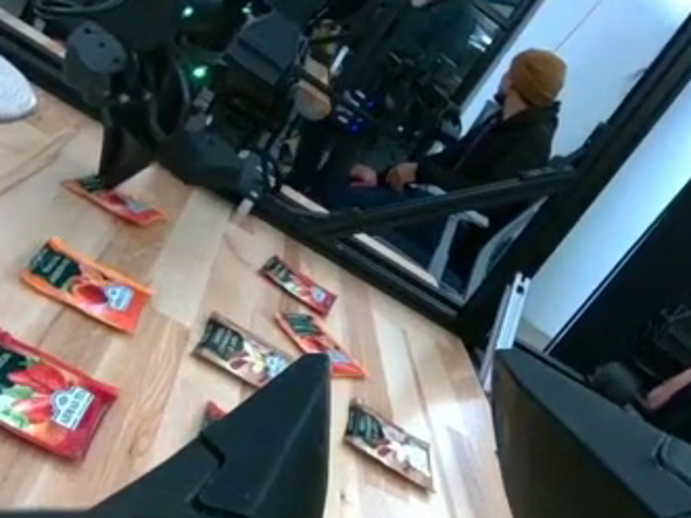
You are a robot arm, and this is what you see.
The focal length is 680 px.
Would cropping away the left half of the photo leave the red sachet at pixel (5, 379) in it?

No

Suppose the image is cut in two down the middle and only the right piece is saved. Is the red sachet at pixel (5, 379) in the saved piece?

No

